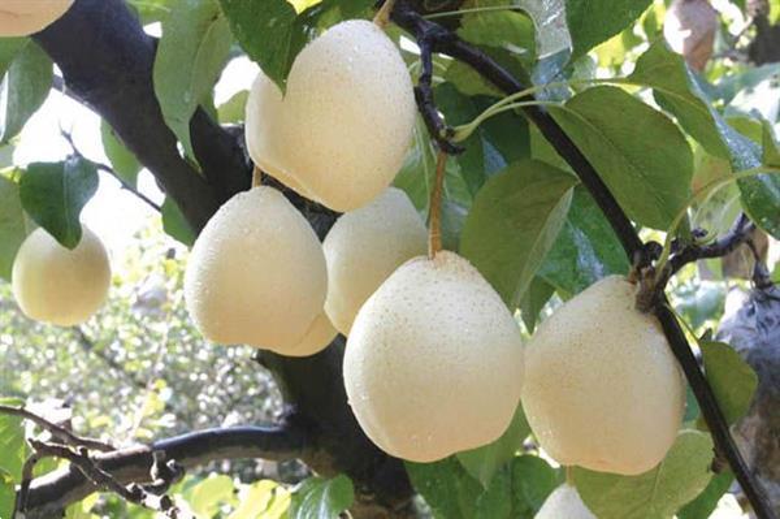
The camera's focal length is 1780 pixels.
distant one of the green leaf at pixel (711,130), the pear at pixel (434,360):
The green leaf
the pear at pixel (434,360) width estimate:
0.073 metres
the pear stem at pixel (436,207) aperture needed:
0.005 metres
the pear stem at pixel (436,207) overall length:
0.048 metres
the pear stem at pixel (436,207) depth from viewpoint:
0.796 metres
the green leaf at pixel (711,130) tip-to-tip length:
0.109 metres
